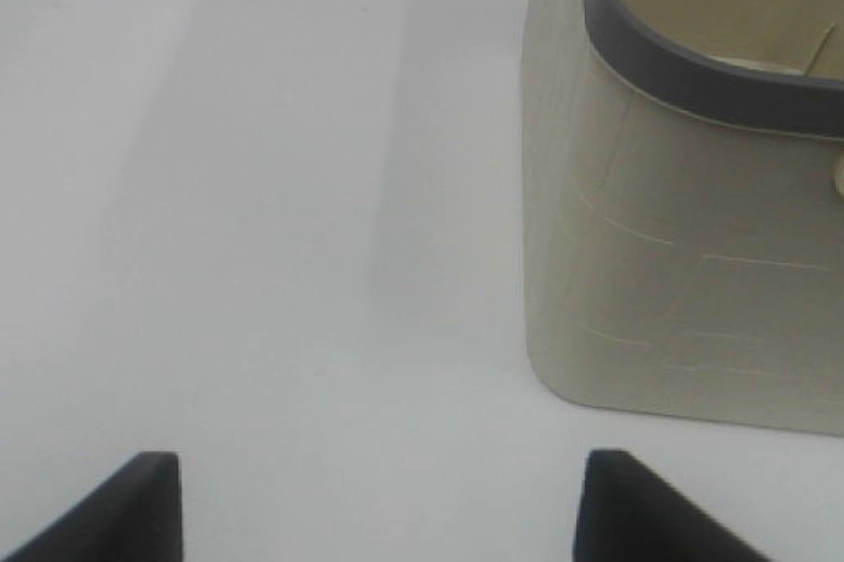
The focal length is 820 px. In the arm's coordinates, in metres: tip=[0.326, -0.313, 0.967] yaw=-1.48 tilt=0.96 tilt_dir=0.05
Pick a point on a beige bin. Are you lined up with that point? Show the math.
Beige bin: at (678, 291)
Spot straight below the gripper: below the image
Offset right in the image ≈ 0.136 m
Offset up in the image ≈ 0.148 m
Image right, in the arm's axes = (cos(yaw), sin(yaw)) = (cos(-1.48), sin(-1.48)) = (0.091, -0.996)
Image up, in the arm's axes = (-sin(yaw), cos(yaw)) = (0.996, 0.091)
Move = offset right × image right + offset up × image up = 0.136 × (0.091, -0.996) + 0.148 × (0.996, 0.091) = (0.160, -0.122) m
Target = tip + move = (0.326, -0.313) + (0.160, -0.122) = (0.486, -0.435) m
Length of the move = √(0.160² + (-0.122)²) = 0.201 m
Lined up (within 0.02 m)? 0.201 ≥ 0.02, so no
